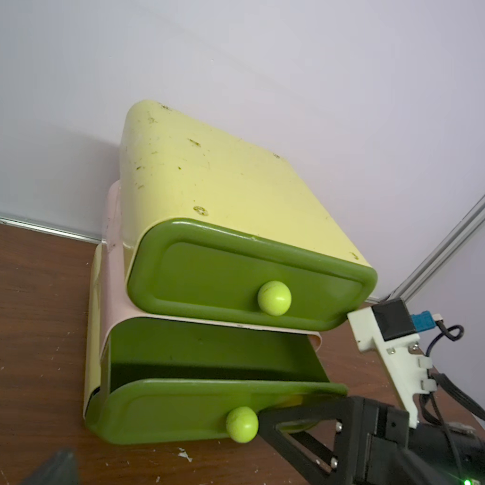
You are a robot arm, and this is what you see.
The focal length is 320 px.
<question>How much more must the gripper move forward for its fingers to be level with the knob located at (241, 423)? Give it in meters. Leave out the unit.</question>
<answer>0.104</answer>
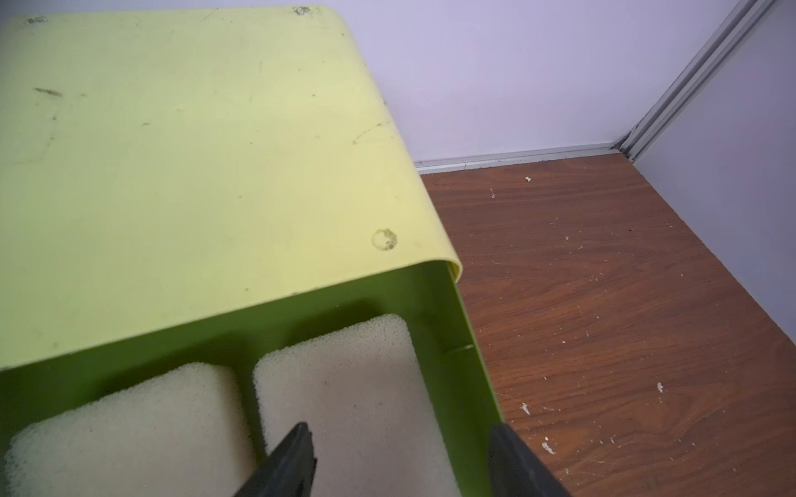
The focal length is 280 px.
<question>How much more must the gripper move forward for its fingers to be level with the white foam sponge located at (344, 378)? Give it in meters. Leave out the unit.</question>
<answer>0.024</answer>
